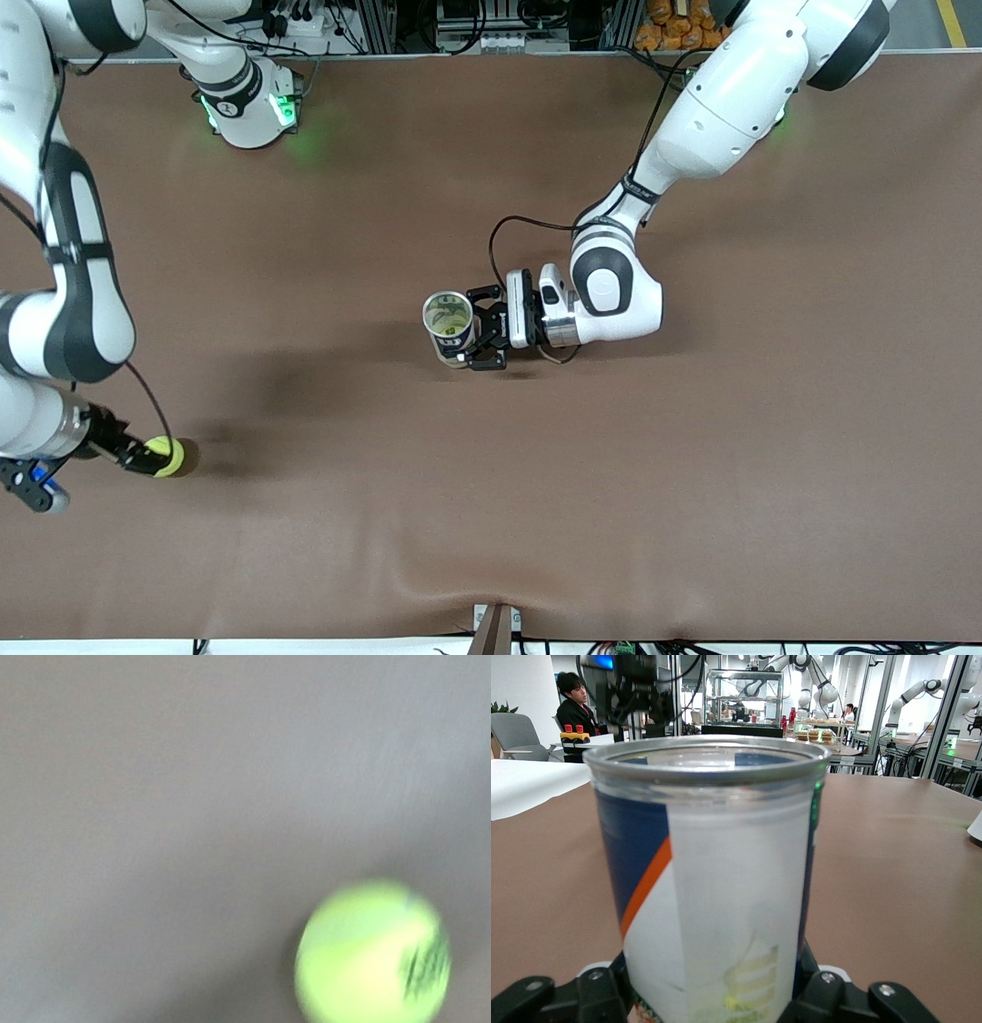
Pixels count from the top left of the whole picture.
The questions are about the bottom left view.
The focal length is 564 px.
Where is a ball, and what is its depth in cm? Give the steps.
Location: (374, 967)
Edges: (307, 924), (438, 1011)
Apparent span = √((438 - 307)² + (1011 - 924)²) = 157 px
True span ≈ 6.9 cm
Depth = focal length · true span / apparent span = 564 · 6.9 / 157 = 24.8 cm
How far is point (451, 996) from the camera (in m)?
0.29
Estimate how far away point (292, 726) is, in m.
0.27
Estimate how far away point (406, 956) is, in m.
0.24
